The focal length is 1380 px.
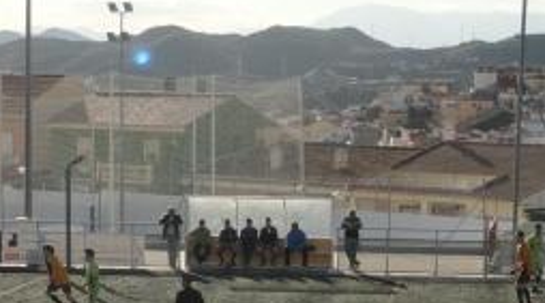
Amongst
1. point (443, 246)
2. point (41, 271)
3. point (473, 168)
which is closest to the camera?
point (41, 271)

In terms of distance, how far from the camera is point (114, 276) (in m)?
35.2

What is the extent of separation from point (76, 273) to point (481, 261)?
1247 cm

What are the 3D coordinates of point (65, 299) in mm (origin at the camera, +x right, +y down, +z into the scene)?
(-4628, 3309, 30645)

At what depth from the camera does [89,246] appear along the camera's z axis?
37.9m

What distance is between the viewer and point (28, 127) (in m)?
42.6

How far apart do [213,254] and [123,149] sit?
8.36 meters

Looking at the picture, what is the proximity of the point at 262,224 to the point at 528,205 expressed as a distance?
24.5 meters

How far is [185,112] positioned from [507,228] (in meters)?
11.9

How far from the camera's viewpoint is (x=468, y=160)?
7016 centimetres

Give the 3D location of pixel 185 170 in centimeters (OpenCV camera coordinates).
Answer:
(-281, 62, 4464)

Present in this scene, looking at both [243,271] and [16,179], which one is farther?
[16,179]

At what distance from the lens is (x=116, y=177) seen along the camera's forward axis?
45.0 metres

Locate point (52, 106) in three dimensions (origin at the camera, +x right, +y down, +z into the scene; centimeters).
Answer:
(-816, -168, 5104)

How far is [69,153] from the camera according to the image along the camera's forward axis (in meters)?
47.7

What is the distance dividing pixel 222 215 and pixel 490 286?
828cm

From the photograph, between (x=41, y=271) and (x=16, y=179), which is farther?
(x=16, y=179)

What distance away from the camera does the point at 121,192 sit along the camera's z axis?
43.1 meters

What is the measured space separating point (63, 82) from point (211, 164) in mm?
10663

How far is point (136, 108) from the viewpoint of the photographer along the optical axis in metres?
46.8

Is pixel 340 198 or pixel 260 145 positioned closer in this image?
pixel 260 145

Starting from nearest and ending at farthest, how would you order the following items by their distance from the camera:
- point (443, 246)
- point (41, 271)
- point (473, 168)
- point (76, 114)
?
1. point (41, 271)
2. point (443, 246)
3. point (76, 114)
4. point (473, 168)

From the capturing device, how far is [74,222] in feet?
141
